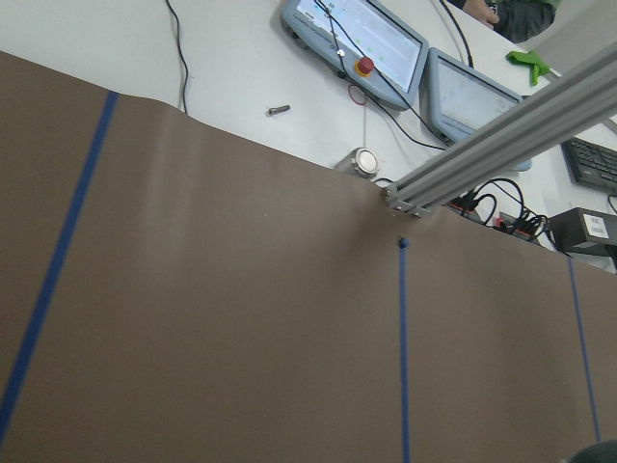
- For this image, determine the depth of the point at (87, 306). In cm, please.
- 38.5 centimeters
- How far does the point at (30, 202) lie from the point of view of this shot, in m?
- 0.389 meters
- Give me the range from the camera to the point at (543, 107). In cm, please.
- 44.0 centimeters
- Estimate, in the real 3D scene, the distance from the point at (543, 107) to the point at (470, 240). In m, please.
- 0.308 meters
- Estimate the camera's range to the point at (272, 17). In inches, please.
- 31.2 inches
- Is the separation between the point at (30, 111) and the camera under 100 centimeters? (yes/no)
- Yes
